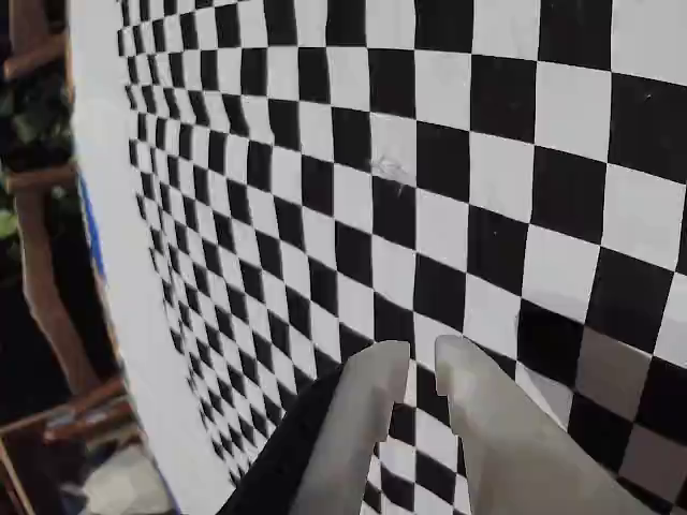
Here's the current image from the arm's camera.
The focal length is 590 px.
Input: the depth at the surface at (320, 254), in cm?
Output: 22.0 centimetres
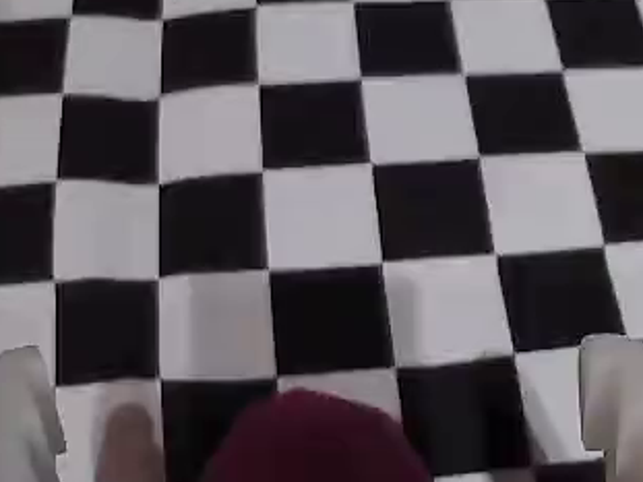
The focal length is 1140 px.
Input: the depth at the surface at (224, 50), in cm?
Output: 22.9 centimetres
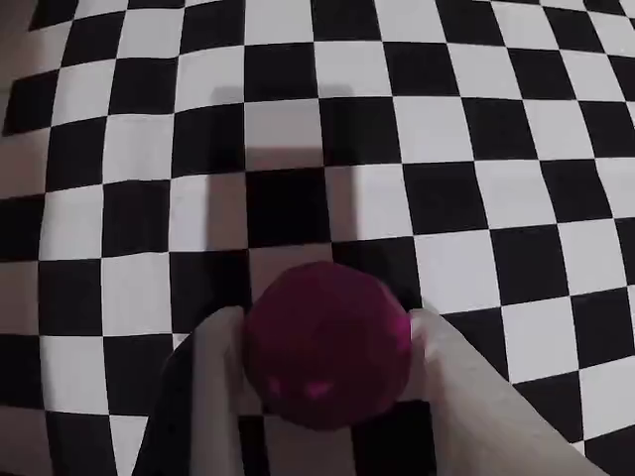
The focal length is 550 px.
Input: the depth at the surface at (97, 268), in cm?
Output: 12.6 centimetres
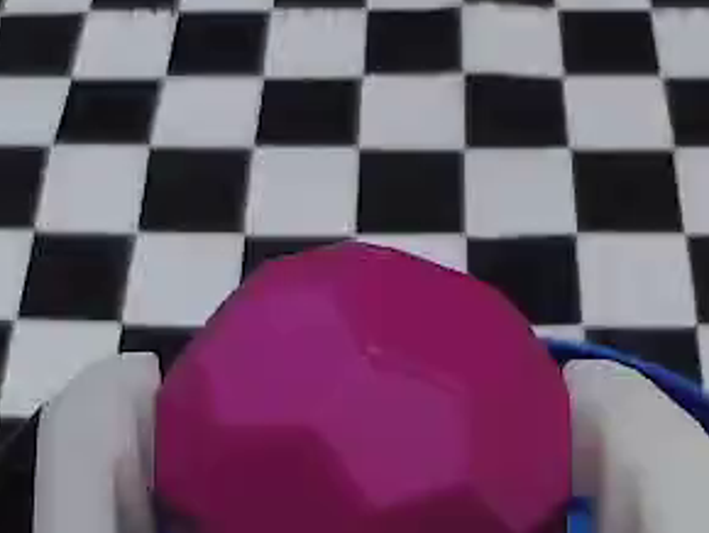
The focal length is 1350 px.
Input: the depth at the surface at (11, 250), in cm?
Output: 24.3 centimetres
